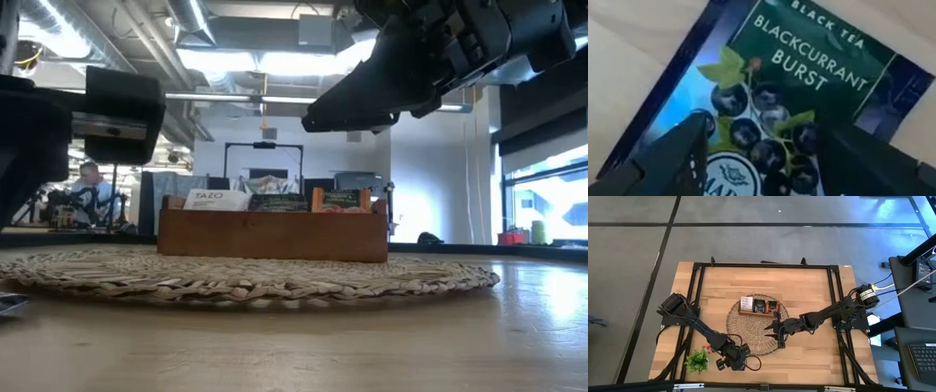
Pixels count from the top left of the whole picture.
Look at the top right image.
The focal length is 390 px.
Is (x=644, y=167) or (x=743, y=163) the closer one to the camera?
(x=644, y=167)

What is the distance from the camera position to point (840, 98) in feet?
0.360

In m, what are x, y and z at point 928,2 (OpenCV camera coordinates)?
(0.047, -0.027, 0.111)

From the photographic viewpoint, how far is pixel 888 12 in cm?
11.0

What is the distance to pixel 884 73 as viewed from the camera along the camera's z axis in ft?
0.361

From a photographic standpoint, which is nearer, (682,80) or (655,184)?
(655,184)

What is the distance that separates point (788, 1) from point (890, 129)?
4.5cm

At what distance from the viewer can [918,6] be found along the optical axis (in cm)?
11.1

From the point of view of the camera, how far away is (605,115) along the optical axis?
0.351 ft

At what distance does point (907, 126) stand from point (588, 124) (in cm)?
8.9

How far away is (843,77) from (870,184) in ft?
0.128

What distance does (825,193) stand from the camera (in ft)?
0.333

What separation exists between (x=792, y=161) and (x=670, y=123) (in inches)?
1.41

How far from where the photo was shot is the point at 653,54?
0.107 meters

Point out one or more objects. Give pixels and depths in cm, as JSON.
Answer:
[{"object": "blackcurrant sachet", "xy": [762, 130], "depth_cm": 10.9}]

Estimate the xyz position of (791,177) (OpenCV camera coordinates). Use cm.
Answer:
(0.8, 2.2, 11.0)

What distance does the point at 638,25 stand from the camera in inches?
4.21

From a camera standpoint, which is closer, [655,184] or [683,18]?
[655,184]
